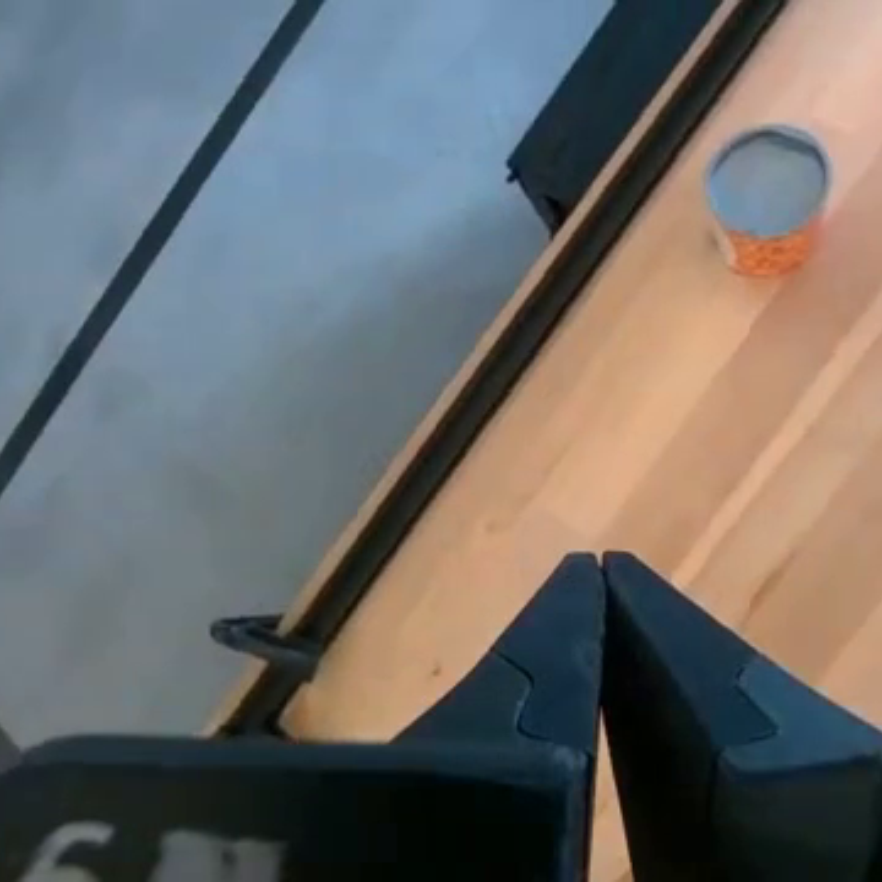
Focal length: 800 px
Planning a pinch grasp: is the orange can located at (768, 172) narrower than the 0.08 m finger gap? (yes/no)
yes
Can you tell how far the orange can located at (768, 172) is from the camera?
42.0 cm
